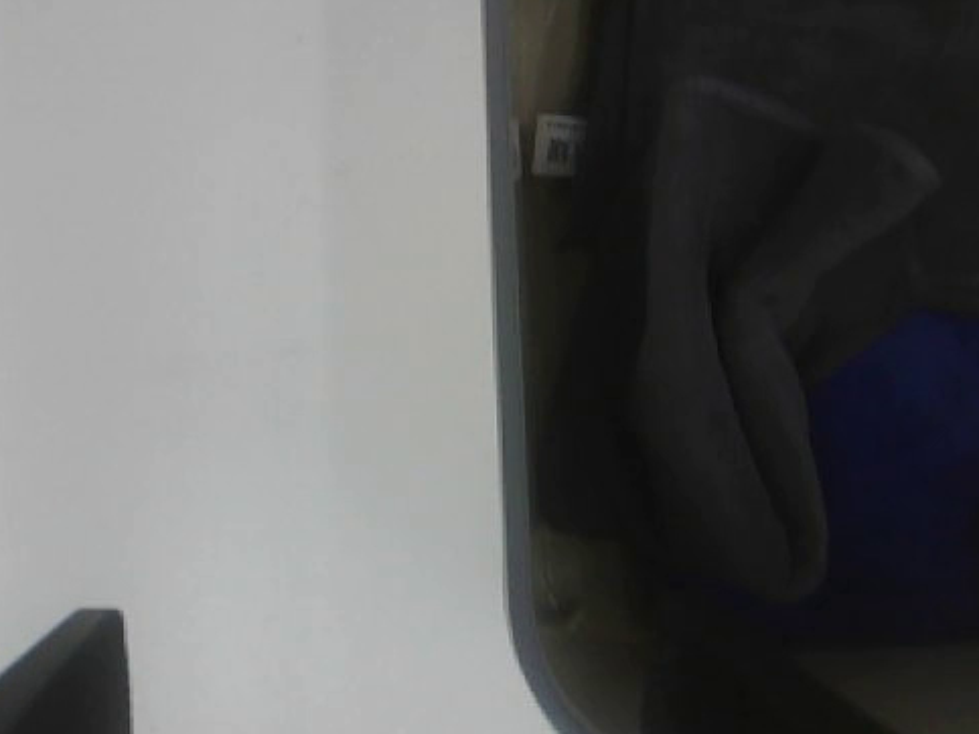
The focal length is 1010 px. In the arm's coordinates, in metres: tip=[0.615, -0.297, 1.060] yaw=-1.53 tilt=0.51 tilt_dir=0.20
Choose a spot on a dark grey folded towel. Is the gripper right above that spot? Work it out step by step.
Dark grey folded towel: pixel (755, 388)
Going straight down, the gripper lands at: (422, 589)
Error right in the picture: about 0.103 m
Error up in the picture: about 0.066 m
Picture right, in the arm's axes = (cos(yaw), sin(yaw)) = (cos(-1.53), sin(-1.53)) = (0.041, -0.999)
Picture up, in the arm's axes = (-sin(yaw), cos(yaw)) = (0.999, 0.041)
Move = error right * picture right + error up * picture up = 0.103 * (0.041, -0.999) + 0.066 * (0.999, 0.041) = (0.070, -0.100) m
Target = tip + move = (0.615, -0.297) + (0.070, -0.100) = (0.685, -0.397) m
Length of the move = sqrt(0.070^2 + (-0.100)^2) = 0.122 m
Lined up (within 0.02 m)? 0.122 >= 0.02, so no
